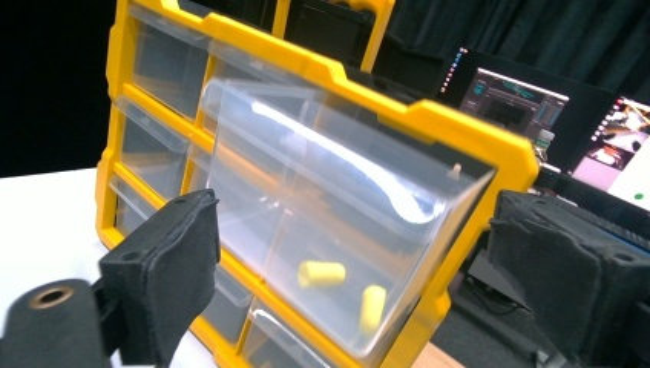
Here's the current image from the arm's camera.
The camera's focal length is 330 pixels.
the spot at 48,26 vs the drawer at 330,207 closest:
the drawer at 330,207
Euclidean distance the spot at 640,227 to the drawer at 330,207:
65.4 inches
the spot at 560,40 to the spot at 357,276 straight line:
79.0 inches
